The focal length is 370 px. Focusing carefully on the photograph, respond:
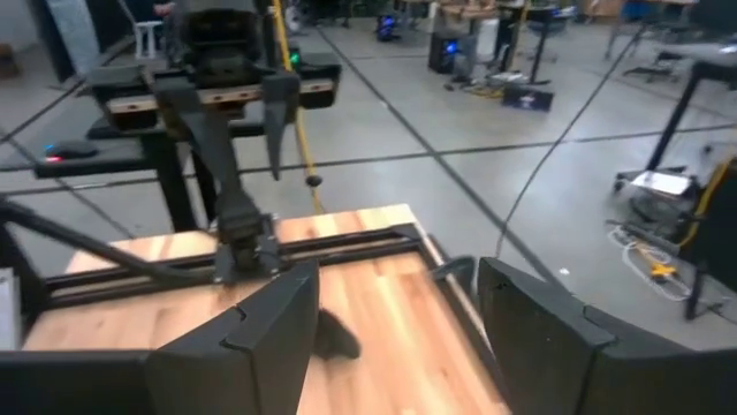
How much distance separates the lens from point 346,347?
0.585m

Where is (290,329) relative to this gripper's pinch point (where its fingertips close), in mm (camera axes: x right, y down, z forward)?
(-26, 6, -34)

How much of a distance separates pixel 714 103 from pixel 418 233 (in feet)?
17.188

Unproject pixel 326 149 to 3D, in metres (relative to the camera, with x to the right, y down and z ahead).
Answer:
(-0.346, -0.539, 3.322)

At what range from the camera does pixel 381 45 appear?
6911mm

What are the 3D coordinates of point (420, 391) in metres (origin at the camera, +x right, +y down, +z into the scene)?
(0.085, 0.276, 0.564)

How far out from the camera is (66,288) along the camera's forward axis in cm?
70.1

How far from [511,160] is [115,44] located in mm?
5100

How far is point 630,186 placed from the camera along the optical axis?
107.46 inches

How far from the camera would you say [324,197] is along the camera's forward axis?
2686mm

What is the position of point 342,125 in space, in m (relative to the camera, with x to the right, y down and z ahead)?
(-0.231, -0.859, 3.784)

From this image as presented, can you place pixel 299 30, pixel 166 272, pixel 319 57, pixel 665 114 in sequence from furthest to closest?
pixel 299 30
pixel 665 114
pixel 166 272
pixel 319 57

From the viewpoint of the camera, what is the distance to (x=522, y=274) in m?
0.092

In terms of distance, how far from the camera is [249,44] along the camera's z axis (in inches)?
11.39

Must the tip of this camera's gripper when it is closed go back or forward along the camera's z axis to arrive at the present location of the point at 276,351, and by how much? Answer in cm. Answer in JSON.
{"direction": "back", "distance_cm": 4.1}

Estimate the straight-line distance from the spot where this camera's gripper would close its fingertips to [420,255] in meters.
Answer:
0.725

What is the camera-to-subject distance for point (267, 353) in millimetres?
63

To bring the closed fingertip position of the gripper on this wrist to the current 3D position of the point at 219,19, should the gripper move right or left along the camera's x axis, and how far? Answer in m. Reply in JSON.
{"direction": "left", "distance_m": 0.113}

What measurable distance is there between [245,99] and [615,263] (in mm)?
2409

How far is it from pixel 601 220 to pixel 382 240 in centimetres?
222.4

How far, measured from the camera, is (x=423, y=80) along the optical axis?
5.143 meters

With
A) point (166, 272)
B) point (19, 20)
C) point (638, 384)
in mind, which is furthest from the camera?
point (19, 20)

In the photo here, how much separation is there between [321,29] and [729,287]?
762.6cm

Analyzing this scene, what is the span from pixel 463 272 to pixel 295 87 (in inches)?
22.68

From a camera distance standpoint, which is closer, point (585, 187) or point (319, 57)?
point (319, 57)

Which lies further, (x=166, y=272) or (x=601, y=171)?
(x=601, y=171)

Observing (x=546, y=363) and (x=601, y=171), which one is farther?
(x=601, y=171)
